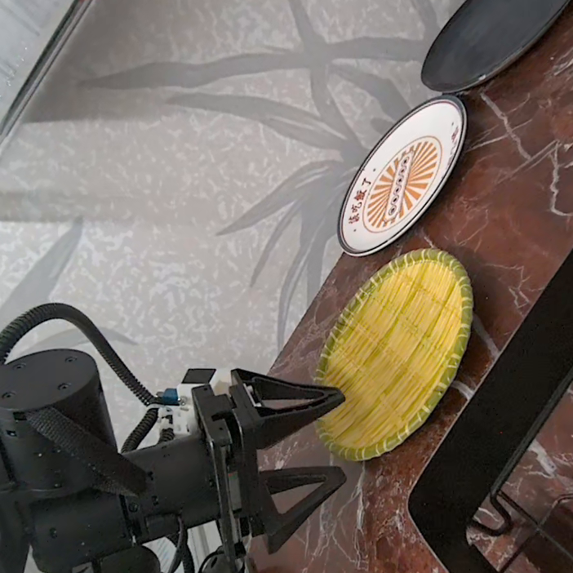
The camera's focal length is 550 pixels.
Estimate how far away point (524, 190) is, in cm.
44.2
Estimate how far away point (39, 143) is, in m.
0.568
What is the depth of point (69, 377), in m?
0.303
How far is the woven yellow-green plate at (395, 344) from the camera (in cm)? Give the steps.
Physical size ~ 17.7 cm
Edges: (331, 452), (452, 258)
Size in pixels = sqrt((452 - 331)**2 + (452 - 258)**2) = 229 px
Depth = focal length * physical size / size in pixels = 550 * 17.7 / 229 = 42.5 cm
